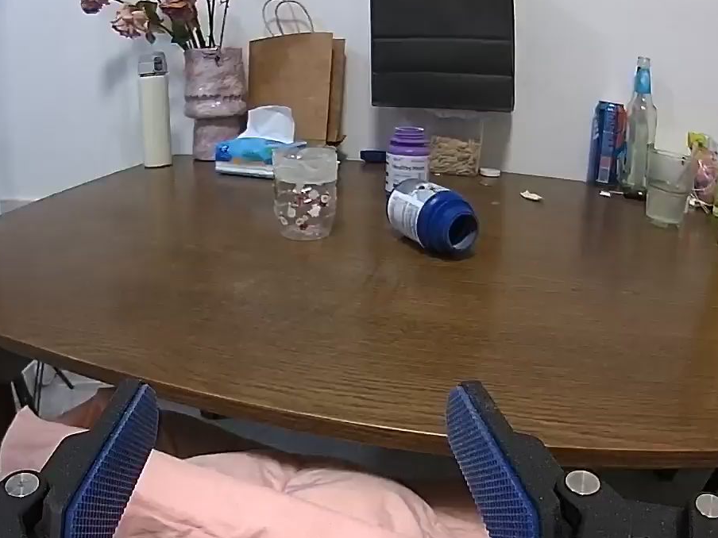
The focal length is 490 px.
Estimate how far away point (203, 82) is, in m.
0.923
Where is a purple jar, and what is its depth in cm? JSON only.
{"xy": [409, 144], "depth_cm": 64.7}
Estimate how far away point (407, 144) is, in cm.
64.8
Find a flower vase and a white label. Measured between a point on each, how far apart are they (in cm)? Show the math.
Flower vase: pixel (214, 72), depth ~ 91.5 cm
White label: pixel (404, 205), depth ~ 48.0 cm
Gap in the image plane ~ 42.0 cm
Depth gap = 91.5 - 48.0 = 43.5 cm
Total distance = sqrt(gap in the image plane**2 + depth gap**2) = sqrt(42.0**2 + 43.5**2) = 60.5 cm
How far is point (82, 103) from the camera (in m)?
1.179
